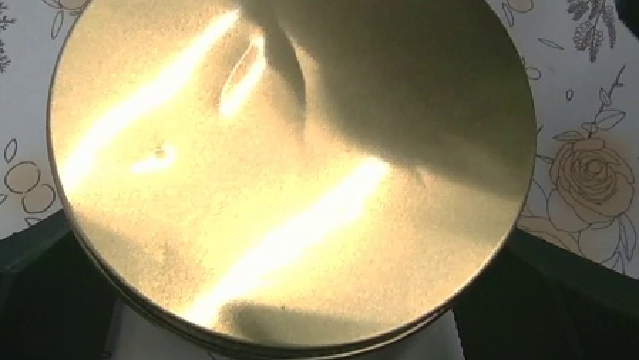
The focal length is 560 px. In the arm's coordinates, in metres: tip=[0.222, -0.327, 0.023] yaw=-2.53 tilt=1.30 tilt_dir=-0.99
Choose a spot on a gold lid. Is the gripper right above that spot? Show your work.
Gold lid: pixel (293, 127)
Spot straight below the gripper: (279, 200)
Offset right in the image ≈ -0.004 m
Offset up in the image ≈ -0.007 m (as if seen from straight overhead; perspective puts the point's pixel above the landing spot)
Image right, in the arm's axes = (cos(yaw), sin(yaw)) = (cos(-2.53), sin(-2.53)) = (-0.819, -0.574)
Image up, in the arm's axes = (-sin(yaw), cos(yaw)) = (0.574, -0.819)
Move = offset right × image right + offset up × image up = -0.004 × (-0.819, -0.574) + (-0.007) × (0.574, -0.819) = (-0.001, 0.008) m
Goal = tip + move = (0.222, -0.327) + (-0.001, 0.008) = (0.221, -0.319) m
Length of the move = √((-0.001)² + 0.008²) = 0.008 m
Lined up (within 0.02 m)? 0.008 < 0.02, so yes
